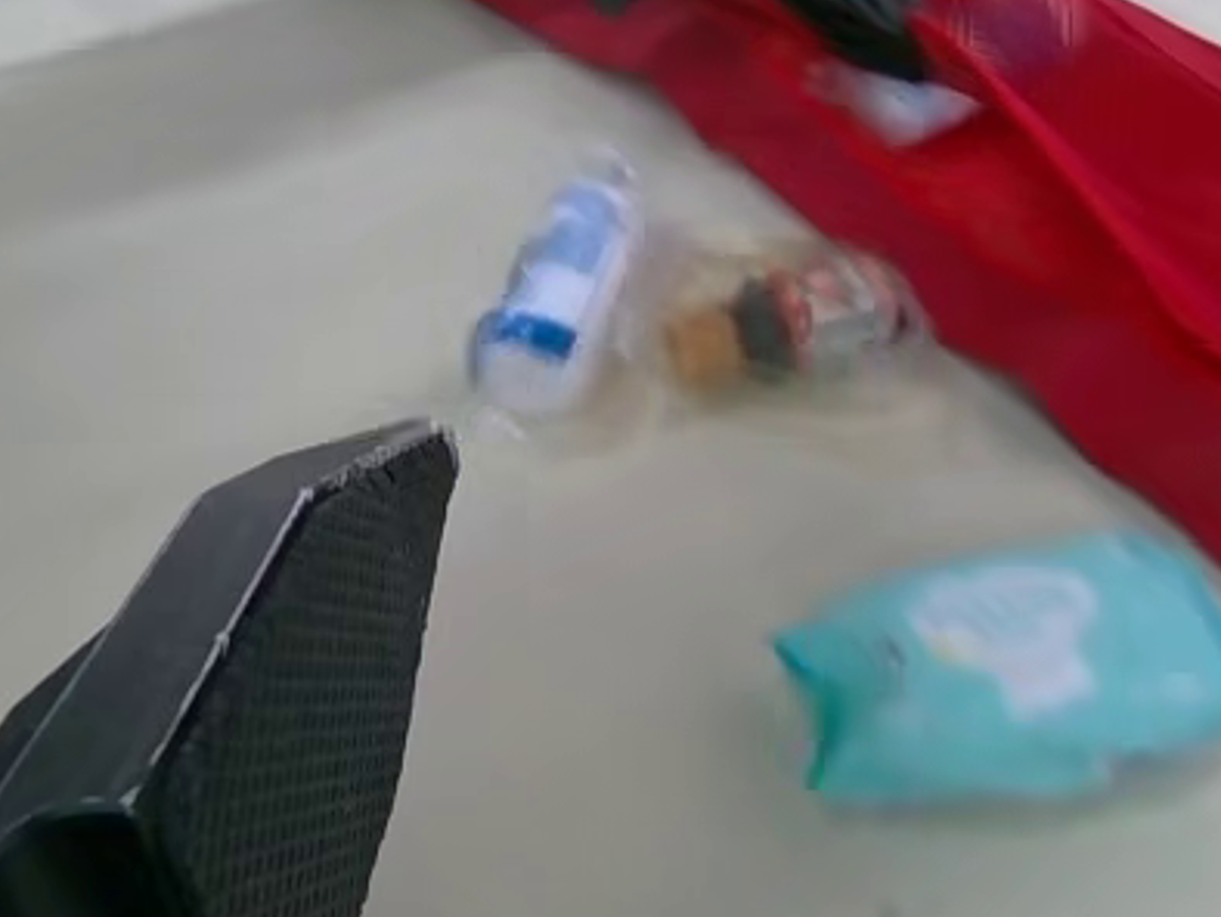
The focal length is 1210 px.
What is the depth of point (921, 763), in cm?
24.0
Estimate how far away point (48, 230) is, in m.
0.32
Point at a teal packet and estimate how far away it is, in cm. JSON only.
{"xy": [1045, 670], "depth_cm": 25.3}
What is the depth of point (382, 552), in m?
0.08
